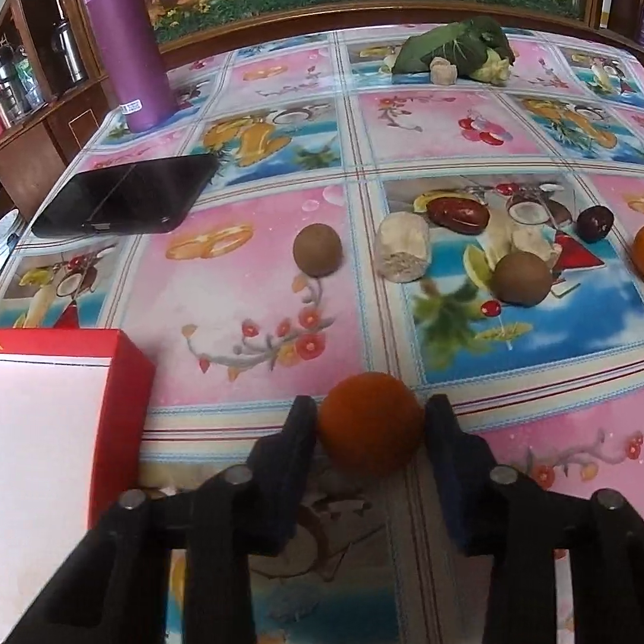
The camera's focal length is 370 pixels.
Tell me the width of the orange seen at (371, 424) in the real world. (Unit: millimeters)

32 mm

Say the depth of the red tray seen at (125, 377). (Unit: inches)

4.6 in

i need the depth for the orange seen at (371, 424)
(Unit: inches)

4.0 in

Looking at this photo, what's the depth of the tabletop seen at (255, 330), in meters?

0.154 m

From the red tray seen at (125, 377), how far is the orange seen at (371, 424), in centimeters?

9.7 cm

